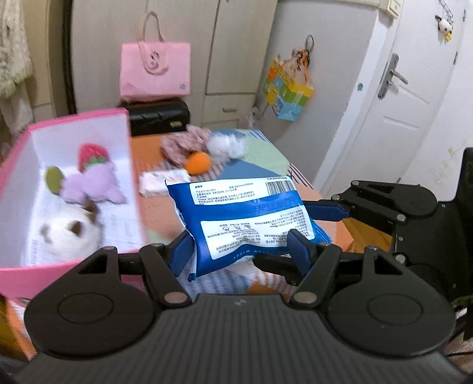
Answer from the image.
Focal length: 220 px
(1) Can you tell whether the orange foam egg near (199, 162) is broader than 4 centimeters? (yes/no)
Solution: yes
(2) Next: the orange foam egg near (199, 162) or the pink bag near (155, 71), which is closer to the camera?
Solution: the orange foam egg
(3) If you measured from the camera, would the pink box near (99, 130) or the blue wipes pack near (235, 219) be closer?
Solution: the blue wipes pack
